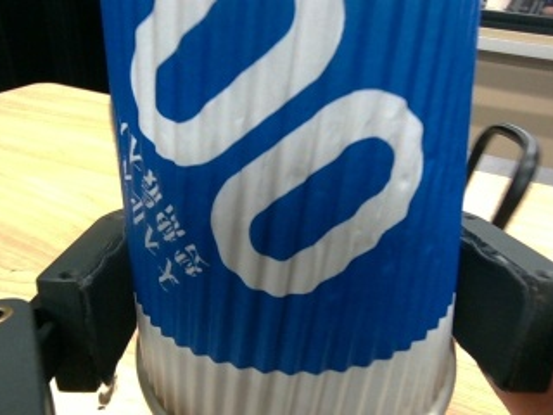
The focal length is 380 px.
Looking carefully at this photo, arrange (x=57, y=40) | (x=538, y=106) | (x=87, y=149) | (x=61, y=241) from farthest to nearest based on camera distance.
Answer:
1. (x=538, y=106)
2. (x=57, y=40)
3. (x=87, y=149)
4. (x=61, y=241)

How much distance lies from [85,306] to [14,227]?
0.268m

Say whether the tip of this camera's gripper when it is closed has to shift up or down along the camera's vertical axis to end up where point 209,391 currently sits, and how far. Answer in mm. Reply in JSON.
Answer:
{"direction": "down", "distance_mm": 25}

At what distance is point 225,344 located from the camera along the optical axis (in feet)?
0.198

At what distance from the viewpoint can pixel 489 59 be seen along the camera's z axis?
133.3cm

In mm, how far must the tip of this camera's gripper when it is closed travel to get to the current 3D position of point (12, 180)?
323

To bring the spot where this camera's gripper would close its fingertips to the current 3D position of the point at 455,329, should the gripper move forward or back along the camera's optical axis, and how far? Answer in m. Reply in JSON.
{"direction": "back", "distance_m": 0.029}

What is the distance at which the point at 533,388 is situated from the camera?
71 millimetres

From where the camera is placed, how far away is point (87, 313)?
6.2cm

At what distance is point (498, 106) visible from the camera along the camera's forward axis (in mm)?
1394

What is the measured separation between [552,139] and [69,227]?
1.629 m

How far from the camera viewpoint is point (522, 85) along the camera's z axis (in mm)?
1346

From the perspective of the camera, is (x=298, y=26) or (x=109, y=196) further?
(x=109, y=196)

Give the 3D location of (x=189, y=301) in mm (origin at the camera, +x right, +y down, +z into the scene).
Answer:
(-14, 15, 59)

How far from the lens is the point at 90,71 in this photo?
50.59 inches

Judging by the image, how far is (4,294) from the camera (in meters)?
0.217

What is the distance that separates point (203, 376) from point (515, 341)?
0.055 meters

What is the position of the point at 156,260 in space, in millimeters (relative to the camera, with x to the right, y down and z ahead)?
(-19, 8, 59)

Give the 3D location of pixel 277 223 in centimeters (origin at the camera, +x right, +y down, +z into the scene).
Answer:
(0.0, 0.2, 5.3)

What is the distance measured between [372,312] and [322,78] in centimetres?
3.6

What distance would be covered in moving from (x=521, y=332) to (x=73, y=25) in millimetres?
1456

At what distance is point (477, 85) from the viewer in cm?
137.8

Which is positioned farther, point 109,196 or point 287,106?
point 109,196

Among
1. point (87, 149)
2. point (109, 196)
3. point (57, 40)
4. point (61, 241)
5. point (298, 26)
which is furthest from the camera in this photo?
point (57, 40)

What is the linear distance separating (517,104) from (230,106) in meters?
1.623

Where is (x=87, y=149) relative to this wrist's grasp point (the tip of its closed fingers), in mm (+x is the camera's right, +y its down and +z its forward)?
(-206, -69, 280)
